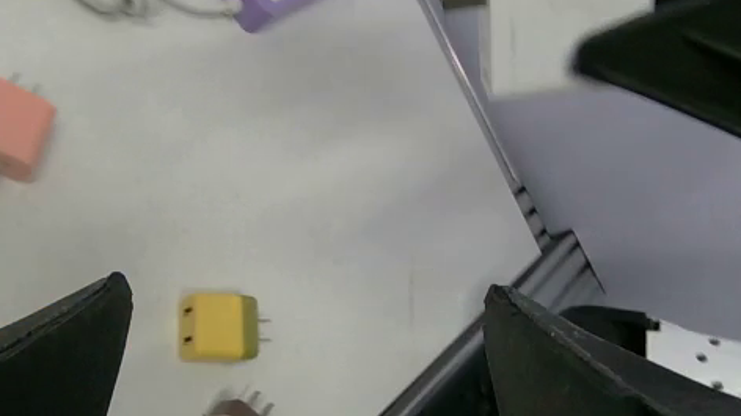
Suppose another picture is butted against this photo's left edge. Is the yellow plug nearer that shared border than the opposite edge?
yes
Which image half, right or left, should the arm drop a lid in so it is on the other side from the yellow plug?
right
